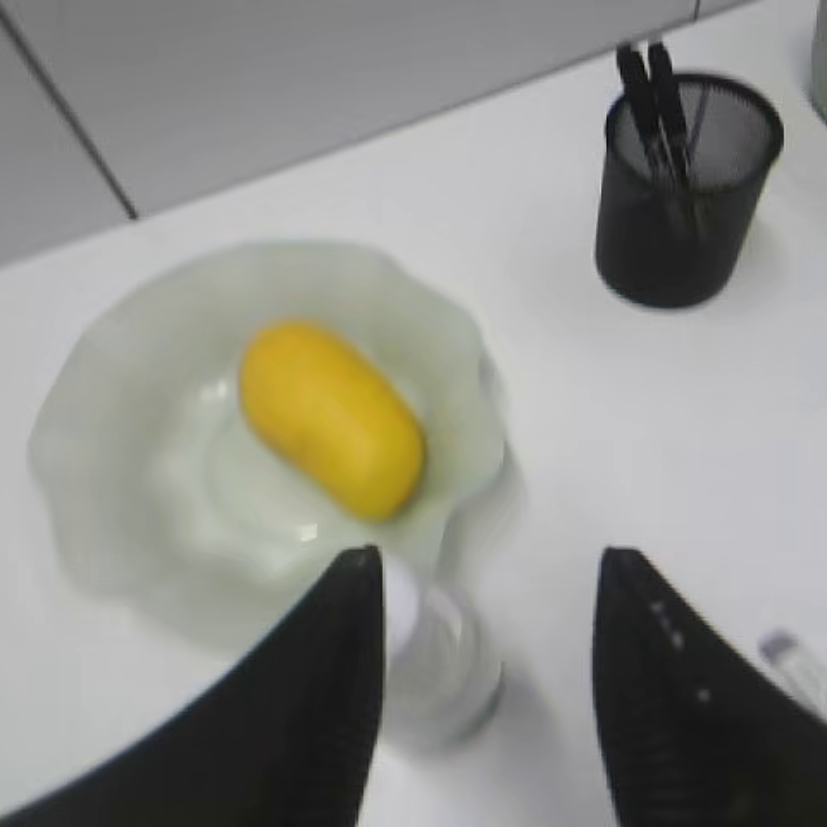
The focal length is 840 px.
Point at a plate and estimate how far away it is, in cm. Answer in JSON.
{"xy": [181, 517], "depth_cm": 40.9}
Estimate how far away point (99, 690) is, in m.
0.379
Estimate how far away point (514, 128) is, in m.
0.522
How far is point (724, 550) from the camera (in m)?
0.390
